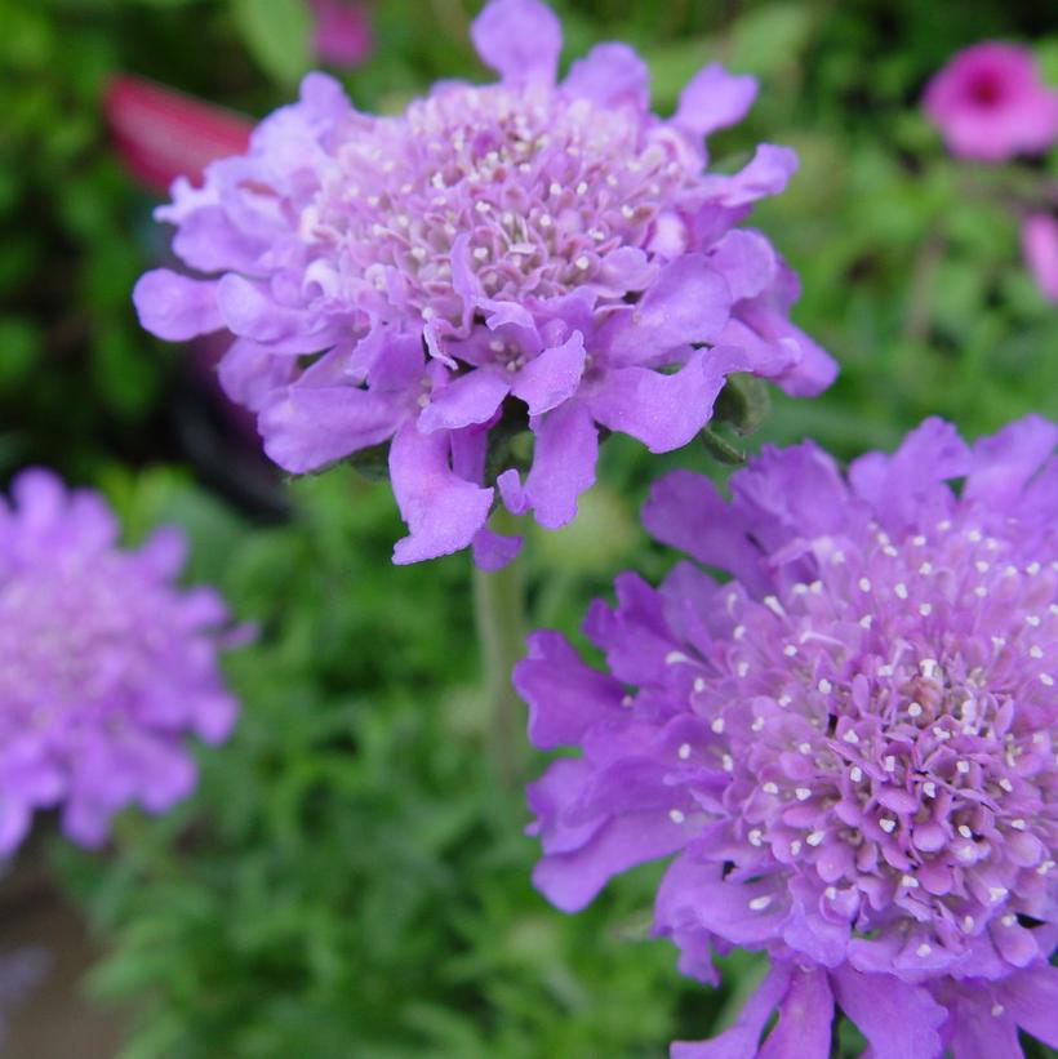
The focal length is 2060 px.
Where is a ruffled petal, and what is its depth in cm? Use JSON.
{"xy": [665, 399], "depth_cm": 13.3}
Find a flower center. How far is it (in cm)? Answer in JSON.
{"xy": [490, 194], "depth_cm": 14.1}
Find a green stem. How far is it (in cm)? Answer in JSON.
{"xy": [502, 658], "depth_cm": 17.1}
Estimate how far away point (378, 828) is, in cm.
21.0
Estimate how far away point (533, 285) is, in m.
0.14
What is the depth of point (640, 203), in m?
0.14
